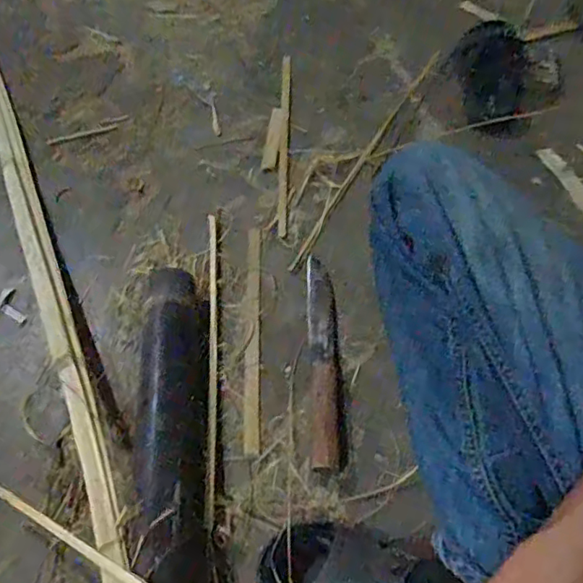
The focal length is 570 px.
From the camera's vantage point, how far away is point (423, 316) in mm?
527

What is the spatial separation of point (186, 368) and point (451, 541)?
354mm

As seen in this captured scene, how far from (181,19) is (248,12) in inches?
5.87

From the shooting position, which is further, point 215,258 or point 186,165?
point 186,165

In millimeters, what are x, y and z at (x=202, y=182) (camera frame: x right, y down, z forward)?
(-143, -175, 915)

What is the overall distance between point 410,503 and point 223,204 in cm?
50.5

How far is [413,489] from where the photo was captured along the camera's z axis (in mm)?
646

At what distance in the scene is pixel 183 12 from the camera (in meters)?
1.21

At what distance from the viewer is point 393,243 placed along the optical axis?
0.53 metres

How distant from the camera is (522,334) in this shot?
45.7cm

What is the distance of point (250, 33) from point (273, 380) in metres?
0.76

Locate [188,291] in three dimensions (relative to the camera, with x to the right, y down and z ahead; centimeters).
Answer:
(-14.1, 0.0, 77.7)

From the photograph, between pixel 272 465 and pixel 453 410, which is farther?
pixel 272 465

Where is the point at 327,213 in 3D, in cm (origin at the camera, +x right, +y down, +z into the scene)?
(5.3, -11.6, 84.2)

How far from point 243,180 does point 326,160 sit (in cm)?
13.9

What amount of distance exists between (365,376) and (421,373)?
0.19 metres

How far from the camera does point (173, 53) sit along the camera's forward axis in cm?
109.0

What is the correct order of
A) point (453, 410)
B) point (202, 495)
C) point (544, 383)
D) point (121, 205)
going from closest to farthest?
point (544, 383)
point (453, 410)
point (202, 495)
point (121, 205)

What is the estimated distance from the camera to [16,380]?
29.46 inches

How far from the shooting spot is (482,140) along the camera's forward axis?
95.4cm

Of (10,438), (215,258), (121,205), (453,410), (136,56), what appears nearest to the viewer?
(453,410)

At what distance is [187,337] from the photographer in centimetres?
72.2

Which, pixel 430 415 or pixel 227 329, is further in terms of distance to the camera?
pixel 227 329
